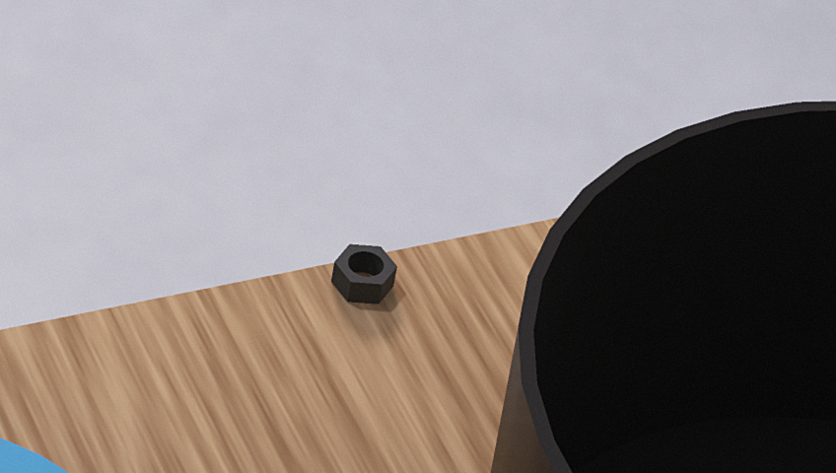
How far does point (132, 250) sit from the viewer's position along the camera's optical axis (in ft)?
5.41

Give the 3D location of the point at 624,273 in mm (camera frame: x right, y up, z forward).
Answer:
(43, -8, 675)

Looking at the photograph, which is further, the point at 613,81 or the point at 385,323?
the point at 613,81

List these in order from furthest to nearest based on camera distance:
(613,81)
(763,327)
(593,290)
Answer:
(613,81) > (763,327) > (593,290)

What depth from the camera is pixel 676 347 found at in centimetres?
70.7

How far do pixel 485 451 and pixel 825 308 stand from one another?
0.08m

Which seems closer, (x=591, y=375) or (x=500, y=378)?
(x=591, y=375)

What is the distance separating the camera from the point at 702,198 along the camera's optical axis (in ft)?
2.22

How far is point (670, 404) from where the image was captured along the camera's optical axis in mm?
720

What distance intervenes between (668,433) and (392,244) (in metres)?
0.96

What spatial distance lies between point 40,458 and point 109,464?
0.118ft

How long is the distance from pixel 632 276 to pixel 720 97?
3.736ft

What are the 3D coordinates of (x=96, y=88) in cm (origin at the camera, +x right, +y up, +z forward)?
(-17.4, 8.0, 173.7)

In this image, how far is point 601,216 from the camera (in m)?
0.65

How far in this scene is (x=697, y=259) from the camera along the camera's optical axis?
689 mm

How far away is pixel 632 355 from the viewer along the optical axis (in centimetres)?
69.9

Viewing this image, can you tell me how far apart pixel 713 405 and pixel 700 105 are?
108.2 cm

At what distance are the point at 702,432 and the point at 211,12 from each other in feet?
3.61

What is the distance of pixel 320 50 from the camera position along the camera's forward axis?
178.7 centimetres

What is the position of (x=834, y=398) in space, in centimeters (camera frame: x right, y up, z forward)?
(9.5, -3.7, 73.0)

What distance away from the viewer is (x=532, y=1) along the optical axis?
1.85 metres

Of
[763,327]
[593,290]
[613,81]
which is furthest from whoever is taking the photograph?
[613,81]
